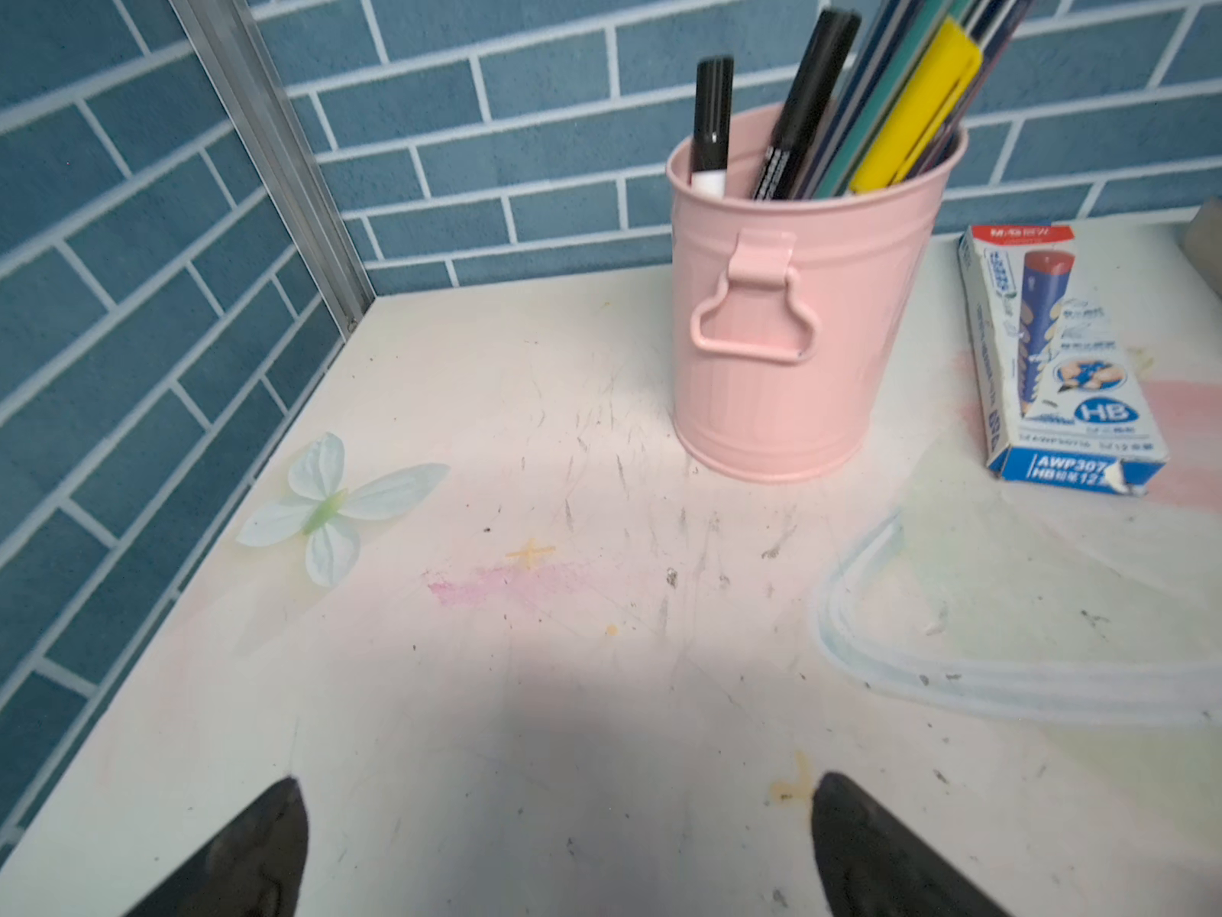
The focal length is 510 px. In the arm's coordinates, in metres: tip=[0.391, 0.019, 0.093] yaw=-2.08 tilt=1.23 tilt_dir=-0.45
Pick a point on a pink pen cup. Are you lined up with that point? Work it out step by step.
Pink pen cup: pixel (790, 275)
Where the gripper would land if lowered straight down: (602, 875)
Offset right in the picture: about 0.080 m
Offset up in the picture: about 0.136 m
Picture right, in the arm's axes = (cos(yaw), sin(yaw)) = (cos(-2.08), sin(-2.08)) = (-0.487, -0.873)
Picture up, in the arm's axes = (-sin(yaw), cos(yaw)) = (0.873, -0.487)
Move = offset right * picture right + offset up * picture up = 0.080 * (-0.487, -0.873) + 0.136 * (0.873, -0.487) = (0.080, -0.136) m
Target = tip + move = (0.391, 0.019) + (0.080, -0.136) = (0.471, -0.117) m
Distance to move = sqrt(0.080^2 + (-0.136)^2) = 0.158 m
Lined up (within 0.02 m)? 0.158 >= 0.02, so no
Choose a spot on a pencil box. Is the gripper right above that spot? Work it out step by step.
Pencil box: pixel (1071, 431)
Where the gripper would land if lowered straight down: (602, 875)
Offset right in the picture: about 0.203 m
Offset up in the picture: about 0.133 m
Picture right, in the arm's axes = (cos(yaw), sin(yaw)) = (cos(-2.08), sin(-2.08)) = (-0.487, -0.873)
Picture up, in the arm's axes = (-sin(yaw), cos(yaw)) = (0.873, -0.487)
Move = offset right * picture right + offset up * picture up = 0.203 * (-0.487, -0.873) + 0.133 * (0.873, -0.487) = (0.017, -0.242) m
Target = tip + move = (0.391, 0.019) + (0.017, -0.242) = (0.408, -0.223) m
Distance to move = sqrt(0.017^2 + (-0.242)^2) = 0.243 m
Lined up (within 0.02 m)? 0.243 >= 0.02, so no
